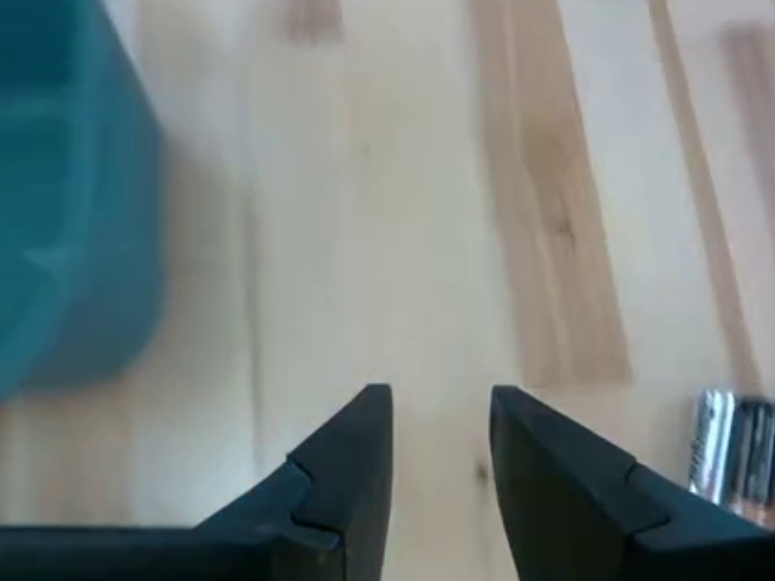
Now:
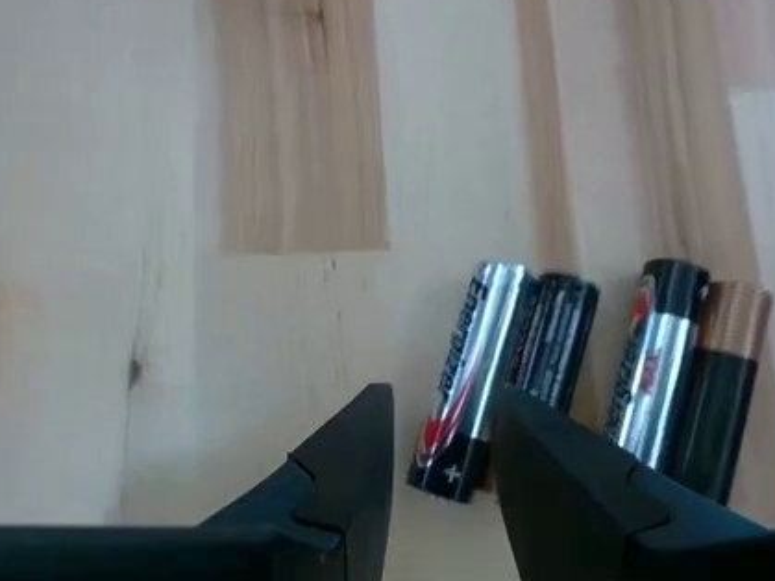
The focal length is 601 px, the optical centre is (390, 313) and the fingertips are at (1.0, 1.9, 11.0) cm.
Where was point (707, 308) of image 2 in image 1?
out of view
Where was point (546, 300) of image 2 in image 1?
[753, 417]
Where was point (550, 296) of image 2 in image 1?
[753, 411]
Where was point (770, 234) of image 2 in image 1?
out of view
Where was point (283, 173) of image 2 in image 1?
[556, 335]
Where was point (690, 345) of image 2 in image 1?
out of view
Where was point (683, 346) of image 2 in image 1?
out of view
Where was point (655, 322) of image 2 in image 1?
out of view
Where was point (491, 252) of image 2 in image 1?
[704, 382]
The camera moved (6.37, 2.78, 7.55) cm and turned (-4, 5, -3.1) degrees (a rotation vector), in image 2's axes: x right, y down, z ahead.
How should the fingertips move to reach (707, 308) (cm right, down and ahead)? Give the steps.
In image 1: out of view, so can't triangulate
Depth ≈ 12.6 cm
Right of the camera = (x - centre x) × depth / focal length = (707 - 390) × 12.6 / 601 = 6.6 cm
Down from the camera = (y - centre y) × depth / focal length = (308 - 313) × 12.6 / 601 = -0.1 cm
From the fingertips = (right, down, depth) - fingertips = (6.6, -0.1, 12.6) - (1.0, 1.9, 11.0) = (5.6, -2.0, 1.6) cm
If I closed now, would that point be between the fingertips? no
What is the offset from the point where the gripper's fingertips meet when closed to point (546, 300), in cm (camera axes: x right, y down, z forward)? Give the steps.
In image 1: (753, 417)
Lens distortion: small
Without the rotation = (753, 417) rotated by (4, -5, 3.1) degrees = (677, 387)
Shift in x = 677 - 546 = 131 px
Pixels from centre = 677 - 390 = 287 px
Depth = (focal length × move right - pixels from centre × move ahead) / shift = (601 × 6.37 - 287 × 7.55) / 131 = (3828.37 - 2166.85) / 131 = 1661.52 / 131 = 12.7 cm
Right of the camera = (x - centre x) × depth / focal length = (546 - 390) × 12.7 / 601 = 3.3 cm
Down from the camera = (y - centre y) × depth / focal length = (300 - 313) × 12.7 / 601 = -0.3 cm
From the fingertips = (right, down, depth) - fingertips = (3.3, -0.3, 12.7) - (1.0, 1.9, 11.0) = (2.3, -2.2, 1.7) cm
If I closed now, would that point be between the fingertips? no
